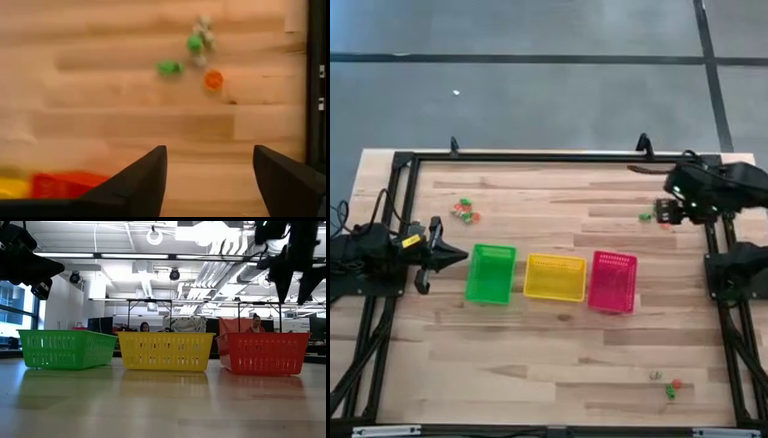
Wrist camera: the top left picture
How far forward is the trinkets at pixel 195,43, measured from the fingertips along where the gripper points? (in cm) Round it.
18
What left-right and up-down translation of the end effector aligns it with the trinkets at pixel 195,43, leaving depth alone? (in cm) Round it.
1 left, 5 up
